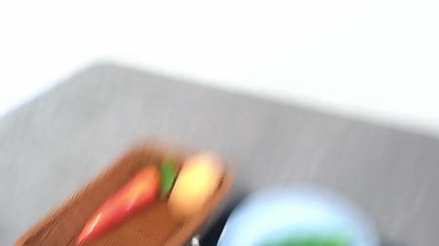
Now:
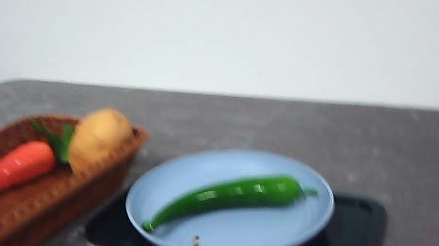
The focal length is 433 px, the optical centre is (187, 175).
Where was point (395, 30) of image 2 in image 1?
out of view
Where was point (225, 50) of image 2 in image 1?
[296, 65]
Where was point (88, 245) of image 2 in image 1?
out of view
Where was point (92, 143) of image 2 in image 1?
[191, 194]
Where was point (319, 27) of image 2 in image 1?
[386, 57]
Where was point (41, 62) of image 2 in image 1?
[126, 54]
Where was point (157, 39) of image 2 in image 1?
[233, 48]
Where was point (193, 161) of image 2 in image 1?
[266, 202]
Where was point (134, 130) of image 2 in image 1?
[220, 174]
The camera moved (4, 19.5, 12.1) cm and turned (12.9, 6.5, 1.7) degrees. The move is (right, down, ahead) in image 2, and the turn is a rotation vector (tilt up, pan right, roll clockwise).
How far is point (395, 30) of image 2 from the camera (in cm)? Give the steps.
In image 1: out of view, so can't triangulate
Depth ~ 63.5 cm
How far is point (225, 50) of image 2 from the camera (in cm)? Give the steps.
In image 1: (296, 65)
Lens distortion: small
With the camera's turn undone = (296, 65) rotated by (-12.9, -6.5, -1.7) degrees = (241, 164)
Shift in y = 164 - 50 = 114 px
Pixels from centre = 164 - 175 = -11 px
Depth = (focal length * move down - pixels from centre * move ahead) / shift = (433 * 19.5 - (-11) * 12.1) / 114 = (8443.5 - (-133.1)) / 114 = 8576.6 / 114 = 75.2 cm
